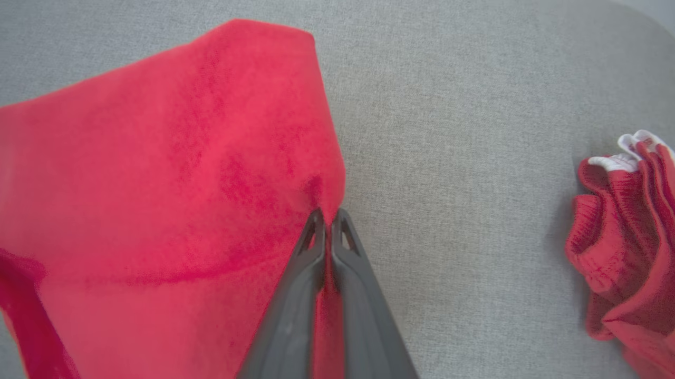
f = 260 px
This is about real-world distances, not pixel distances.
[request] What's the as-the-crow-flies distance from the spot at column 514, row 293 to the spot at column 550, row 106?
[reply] 14.8 cm
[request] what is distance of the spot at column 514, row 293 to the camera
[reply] 16.8 cm
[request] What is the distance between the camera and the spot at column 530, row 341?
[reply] 16.5 cm
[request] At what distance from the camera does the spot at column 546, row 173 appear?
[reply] 18.7 cm
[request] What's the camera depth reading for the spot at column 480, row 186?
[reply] 18.0 cm
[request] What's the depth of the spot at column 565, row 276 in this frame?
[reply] 17.3 cm
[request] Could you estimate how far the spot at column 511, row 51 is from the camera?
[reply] 21.2 cm
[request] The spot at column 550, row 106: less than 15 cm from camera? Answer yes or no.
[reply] No
